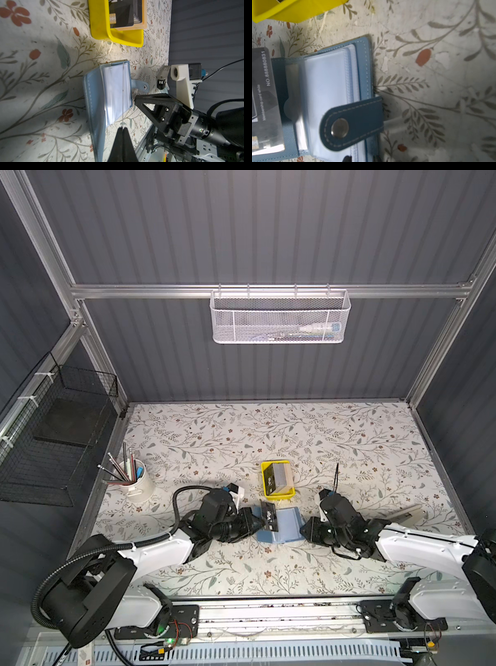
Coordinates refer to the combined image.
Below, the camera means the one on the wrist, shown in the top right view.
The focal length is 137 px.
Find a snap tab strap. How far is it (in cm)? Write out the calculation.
Position in the image: (351, 123)
Edges: (347, 104), (357, 142)
Size in the image = sqrt((357 - 347)^2 + (142 - 104)^2) = 39 px
Physical size: about 2.1 cm
Depth = focal length * physical size / size in the image = 137 * 2.1 / 39 = 7.4 cm
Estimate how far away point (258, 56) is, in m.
0.12
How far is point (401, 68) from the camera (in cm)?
9.5
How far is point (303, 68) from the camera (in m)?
0.14
